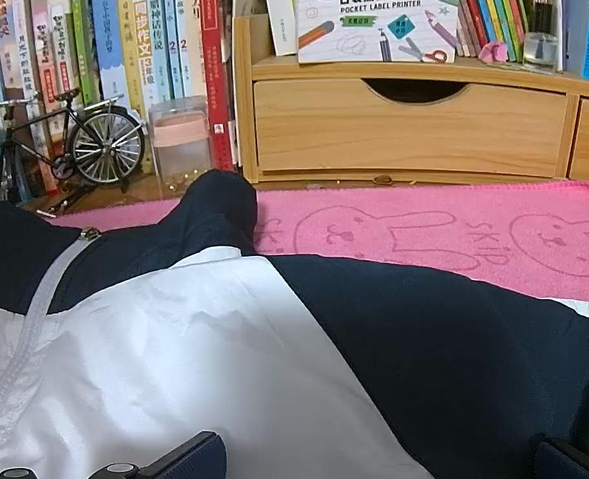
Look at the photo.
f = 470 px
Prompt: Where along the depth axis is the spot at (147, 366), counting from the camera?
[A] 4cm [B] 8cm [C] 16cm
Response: C

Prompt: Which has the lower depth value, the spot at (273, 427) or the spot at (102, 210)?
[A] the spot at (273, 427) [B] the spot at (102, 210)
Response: A

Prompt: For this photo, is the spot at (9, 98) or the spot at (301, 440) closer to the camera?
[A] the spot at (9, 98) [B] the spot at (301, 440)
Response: B

